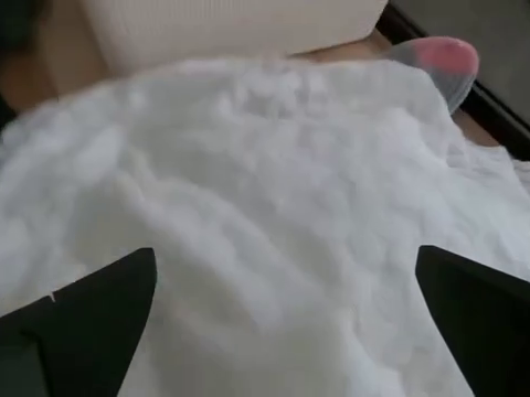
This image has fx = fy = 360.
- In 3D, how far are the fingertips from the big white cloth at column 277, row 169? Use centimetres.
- About 6.0 centimetres
